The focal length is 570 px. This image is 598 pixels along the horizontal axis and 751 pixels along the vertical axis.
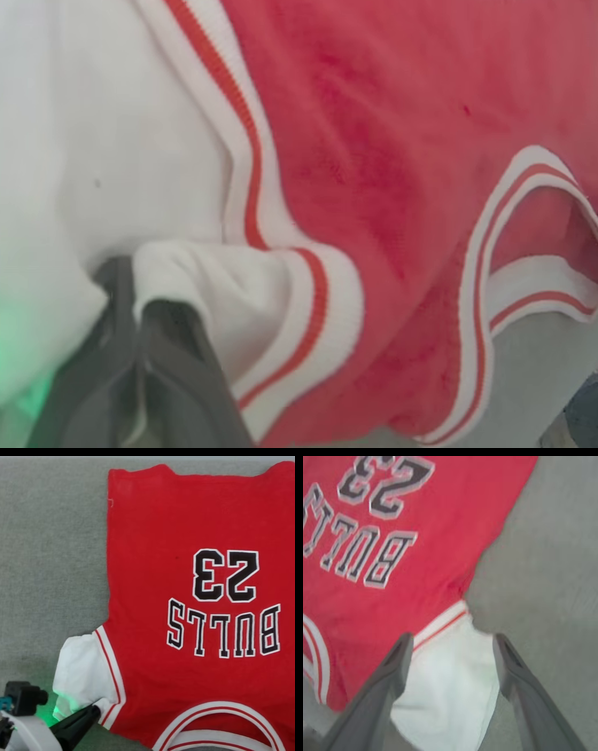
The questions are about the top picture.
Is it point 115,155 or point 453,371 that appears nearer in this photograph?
point 115,155

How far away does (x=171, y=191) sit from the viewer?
0.358ft

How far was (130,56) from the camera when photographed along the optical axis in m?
0.103

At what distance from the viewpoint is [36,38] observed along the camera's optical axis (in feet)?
0.273

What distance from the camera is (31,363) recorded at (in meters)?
0.074

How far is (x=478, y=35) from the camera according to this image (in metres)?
0.217

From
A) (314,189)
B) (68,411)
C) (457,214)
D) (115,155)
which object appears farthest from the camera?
(457,214)

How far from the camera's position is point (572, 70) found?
11.06 inches

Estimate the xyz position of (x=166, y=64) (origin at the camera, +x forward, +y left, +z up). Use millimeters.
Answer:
(110, 26, 32)

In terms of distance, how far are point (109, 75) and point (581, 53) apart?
0.259 metres

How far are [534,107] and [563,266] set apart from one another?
0.219 feet

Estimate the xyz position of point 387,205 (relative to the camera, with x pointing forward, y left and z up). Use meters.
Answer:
(0.151, -0.021, 0.005)

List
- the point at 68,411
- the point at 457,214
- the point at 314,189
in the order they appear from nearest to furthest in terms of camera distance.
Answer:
the point at 68,411 < the point at 314,189 < the point at 457,214

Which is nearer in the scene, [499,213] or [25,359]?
[25,359]

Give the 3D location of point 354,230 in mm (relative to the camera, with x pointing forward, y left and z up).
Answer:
(144, -12, -1)

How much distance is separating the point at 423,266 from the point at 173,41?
3.33 inches

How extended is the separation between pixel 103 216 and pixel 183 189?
20 millimetres

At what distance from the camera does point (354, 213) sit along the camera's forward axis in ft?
0.474

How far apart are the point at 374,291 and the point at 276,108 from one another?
0.049m

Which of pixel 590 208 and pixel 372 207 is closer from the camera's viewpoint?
pixel 372 207

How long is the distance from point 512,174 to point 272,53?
4.53 inches

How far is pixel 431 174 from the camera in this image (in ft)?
0.522

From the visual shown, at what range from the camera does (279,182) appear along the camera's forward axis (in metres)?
0.129
